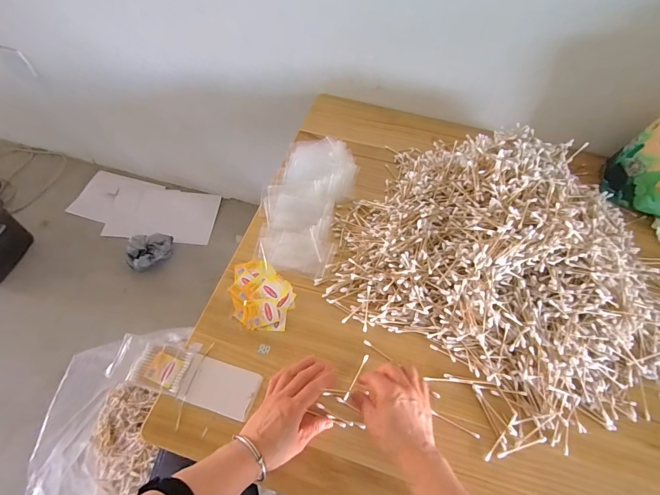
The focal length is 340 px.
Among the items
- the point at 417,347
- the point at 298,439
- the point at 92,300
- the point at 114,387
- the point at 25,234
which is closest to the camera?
the point at 298,439

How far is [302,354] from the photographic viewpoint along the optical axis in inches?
21.03

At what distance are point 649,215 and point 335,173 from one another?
63.3 centimetres

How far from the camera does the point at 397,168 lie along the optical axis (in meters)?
0.743

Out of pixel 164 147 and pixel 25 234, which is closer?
pixel 25 234

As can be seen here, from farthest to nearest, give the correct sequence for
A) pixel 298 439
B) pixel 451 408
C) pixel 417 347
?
pixel 417 347 → pixel 451 408 → pixel 298 439

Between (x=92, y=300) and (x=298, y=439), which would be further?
(x=92, y=300)

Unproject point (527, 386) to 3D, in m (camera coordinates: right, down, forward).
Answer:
(0.291, 0.204, 0.499)

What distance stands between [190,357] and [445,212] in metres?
0.488

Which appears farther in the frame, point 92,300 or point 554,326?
point 92,300

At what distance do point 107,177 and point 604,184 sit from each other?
2261 mm

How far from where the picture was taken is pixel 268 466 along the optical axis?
16.02 inches

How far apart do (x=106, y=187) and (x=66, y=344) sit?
939mm

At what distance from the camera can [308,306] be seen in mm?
575

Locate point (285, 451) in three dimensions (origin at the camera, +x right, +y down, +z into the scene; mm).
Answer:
(-55, 255, 423)

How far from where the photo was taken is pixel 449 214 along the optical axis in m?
0.597

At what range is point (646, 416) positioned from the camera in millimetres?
490

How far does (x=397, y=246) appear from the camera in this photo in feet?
1.896

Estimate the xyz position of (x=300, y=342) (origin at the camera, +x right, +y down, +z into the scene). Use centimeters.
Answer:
(-4.8, 15.2, 54.3)

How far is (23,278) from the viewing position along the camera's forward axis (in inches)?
67.46

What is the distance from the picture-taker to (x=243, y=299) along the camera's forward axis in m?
0.578

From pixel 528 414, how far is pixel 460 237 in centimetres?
27.9

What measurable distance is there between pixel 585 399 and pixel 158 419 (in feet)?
2.034
